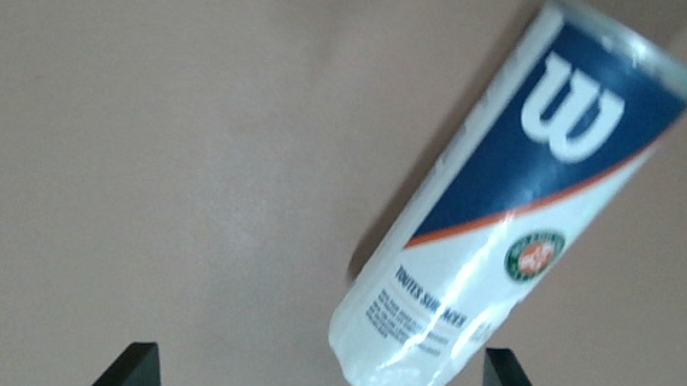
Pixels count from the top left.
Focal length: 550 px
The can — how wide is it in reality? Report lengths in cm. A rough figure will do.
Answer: 7 cm
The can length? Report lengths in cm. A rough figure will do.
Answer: 21 cm
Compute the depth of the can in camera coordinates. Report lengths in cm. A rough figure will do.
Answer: 21 cm
